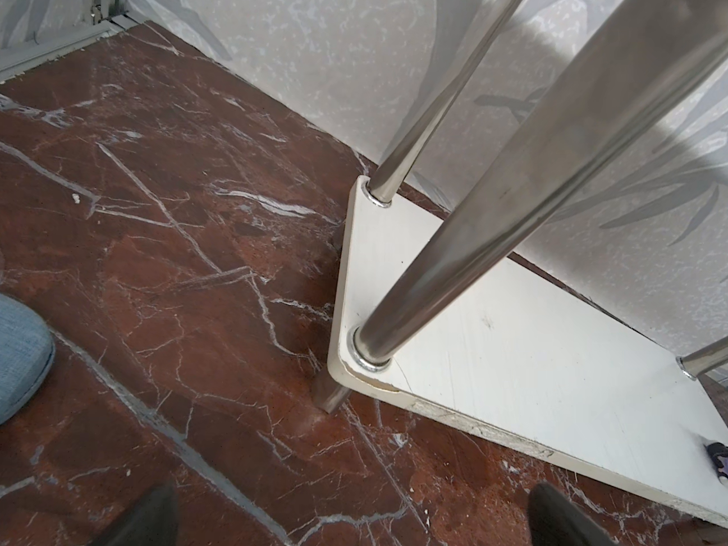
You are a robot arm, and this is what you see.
> Please give distance of the point at [581, 165] from the point at [211, 9].
Options: 34 cm | 51 cm
51 cm
> Could you work out the distance between the point at [601, 99] and the point at [559, 385]?
Options: 6 cm | 12 cm | 25 cm
25 cm
> What's the z-distance of the point at [559, 385] from the camera?
Options: 69 cm | 150 cm | 330 cm | 31 cm
31 cm
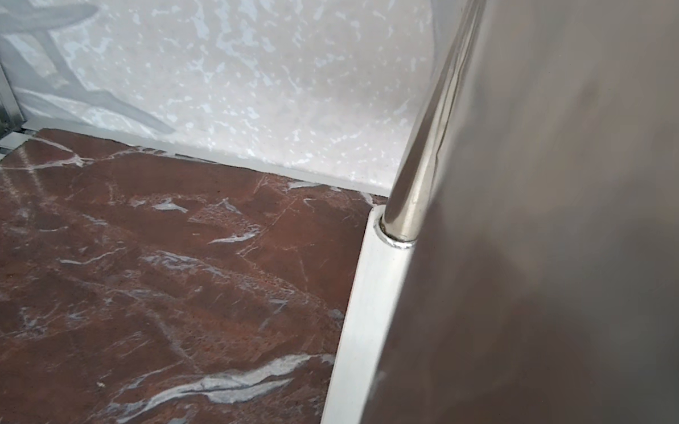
> Please give distance of the point at [132, 124] from the point at [89, 404].
Options: 27 cm | 38 cm
27 cm
> Could you work out the distance between the point at [285, 270] and the point at [1, 111]?
Options: 31 cm | 67 cm
31 cm
> What's the z-distance of the point at [274, 334] from the camera?
Options: 15 cm | 25 cm
25 cm
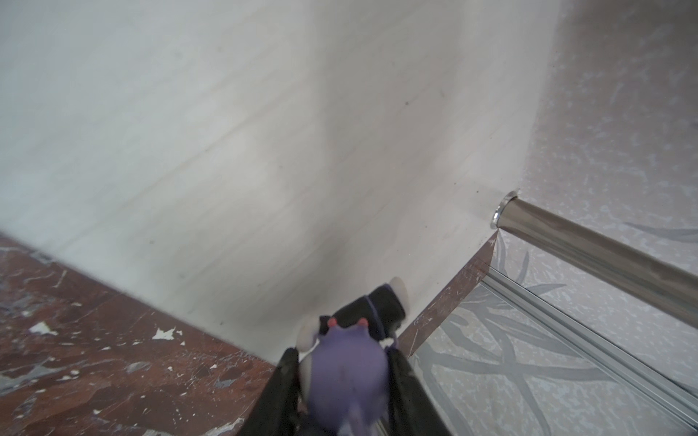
> Please give distance of the point at [301, 397] from the point at [396, 53].
Options: 7 cm | 4 cm | 11 cm | 17 cm
11 cm
> Could you work out the distance between the point at [140, 411] and the point at [451, 372]?
Options: 77 cm | 32 cm | 119 cm | 50 cm
50 cm
> What's the z-distance of the point at [396, 53] from the camera?
Options: 13 cm | 7 cm
7 cm
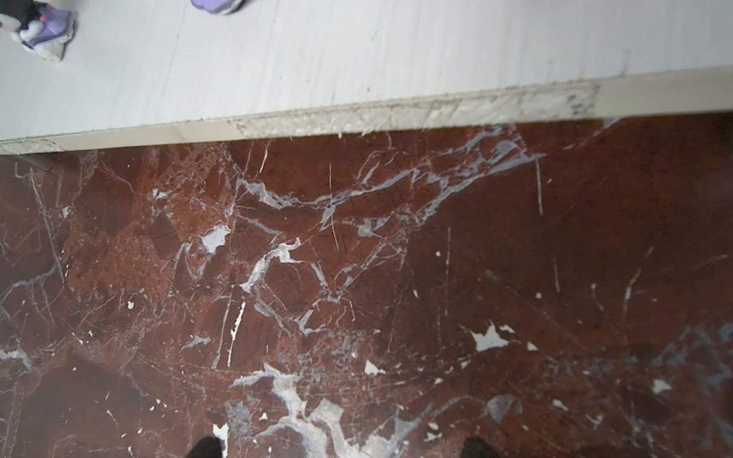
> Please give distance of the point at [631, 452] from the point at [183, 406].
Options: 36 cm | 20 cm | 63 cm
20 cm
> Could you work out the distance between the point at [126, 143] and the point at [254, 251]?
Options: 8 cm | 5 cm
8 cm
> What's the z-distance of the point at [254, 251] from the camera?
Options: 20 cm | 5 cm | 10 cm
20 cm
